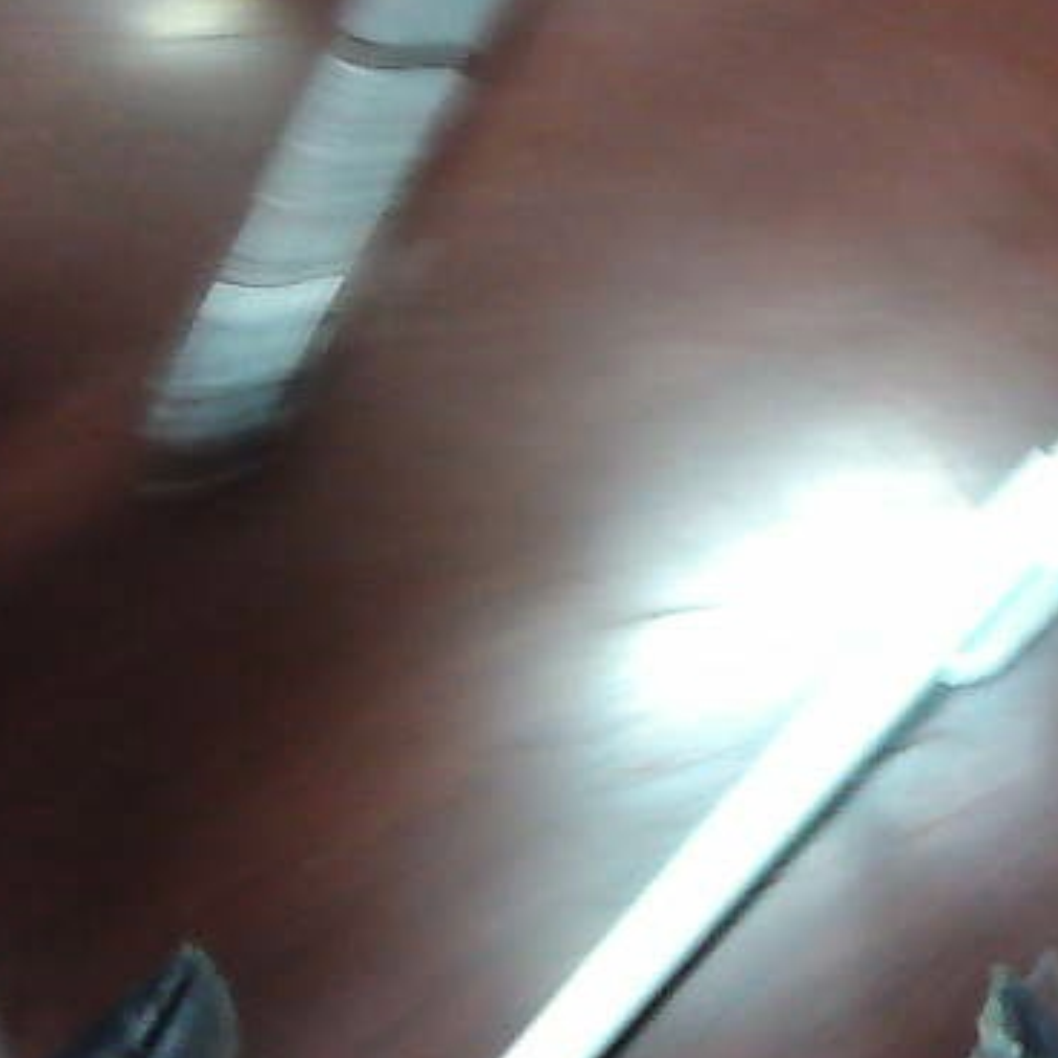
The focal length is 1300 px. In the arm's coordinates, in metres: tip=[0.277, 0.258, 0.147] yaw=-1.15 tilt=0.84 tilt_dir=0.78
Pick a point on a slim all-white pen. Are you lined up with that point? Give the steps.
Slim all-white pen: at (786, 794)
Spot straight below the gripper: (915, 897)
Error right in the image ≈ -0.019 m
Error up in the image ≈ 0.013 m
Image right, in the arm's axes = (cos(yaw), sin(yaw)) = (cos(-1.15), sin(-1.15)) = (0.408, -0.913)
Image up, in the arm's axes = (-sin(yaw), cos(yaw)) = (0.913, 0.408)
Move = error right × image right + error up × image up = -0.019 × (0.408, -0.913) + 0.013 × (0.913, 0.408) = (0.004, 0.023) m
Target = tip + move = (0.277, 0.258) + (0.004, 0.023) = (0.281, 0.281) m
Distance to move = √(0.004² + 0.023²) = 0.023 m
Lined up (within 0.02 m)? 0.023 ≥ 0.02, so no
